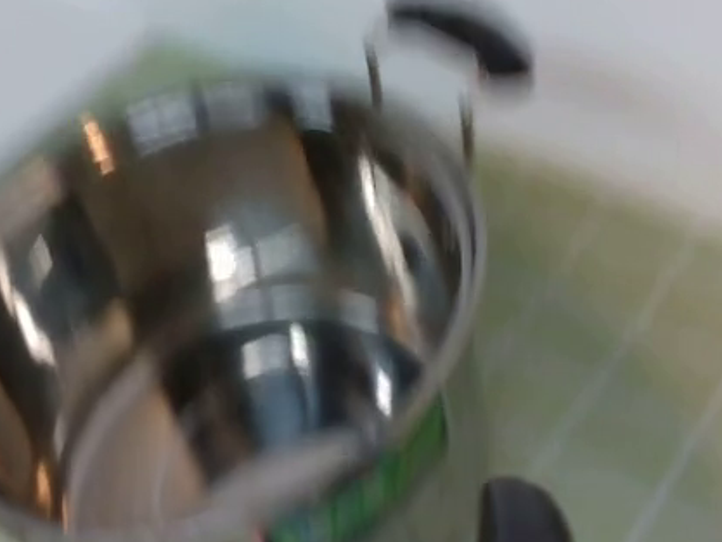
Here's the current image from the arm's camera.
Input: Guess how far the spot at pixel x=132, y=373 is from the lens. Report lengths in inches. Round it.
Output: Estimated at 21 inches.
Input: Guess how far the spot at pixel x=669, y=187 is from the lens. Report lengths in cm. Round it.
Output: Estimated at 60 centimetres.
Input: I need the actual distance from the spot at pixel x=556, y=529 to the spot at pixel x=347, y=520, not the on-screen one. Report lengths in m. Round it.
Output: About 0.28 metres, straight-line.
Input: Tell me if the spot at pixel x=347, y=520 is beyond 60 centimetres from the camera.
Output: No
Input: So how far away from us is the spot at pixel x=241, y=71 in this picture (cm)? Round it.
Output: Around 78 centimetres.
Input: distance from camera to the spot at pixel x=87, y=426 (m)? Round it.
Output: Somewhere near 0.52 metres.
